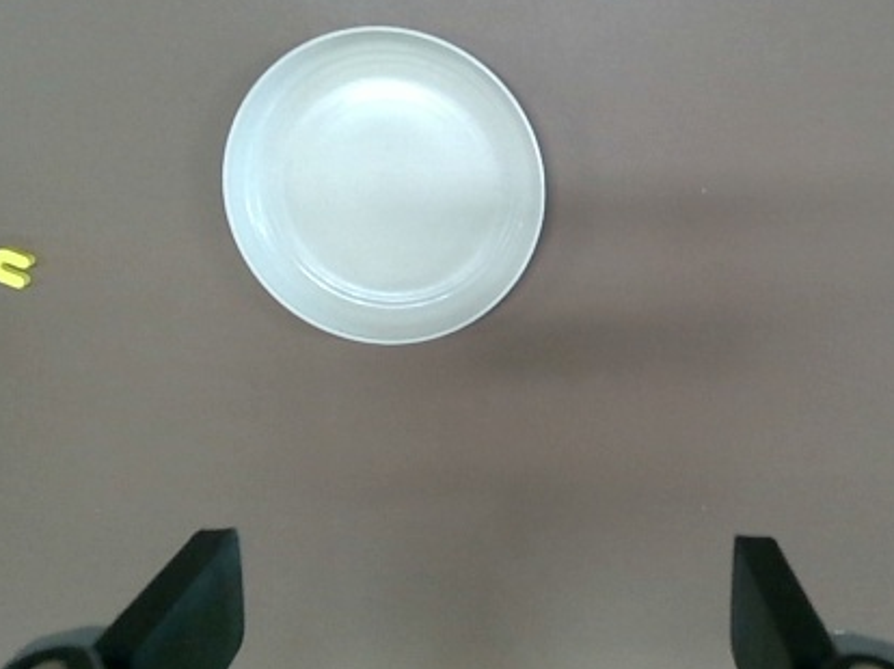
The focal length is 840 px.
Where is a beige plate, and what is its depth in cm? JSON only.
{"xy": [381, 182], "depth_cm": 53.5}
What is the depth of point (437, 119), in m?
0.53
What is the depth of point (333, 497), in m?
0.59
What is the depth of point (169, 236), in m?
0.55
